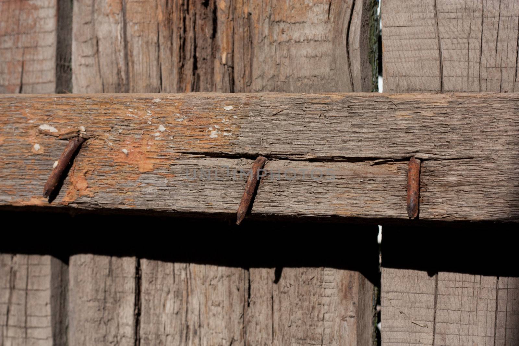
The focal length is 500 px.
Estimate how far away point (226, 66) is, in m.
0.259
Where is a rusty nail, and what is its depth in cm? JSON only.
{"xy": [250, 187], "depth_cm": 22.1}
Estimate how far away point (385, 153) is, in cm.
21.7
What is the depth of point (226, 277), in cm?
26.1
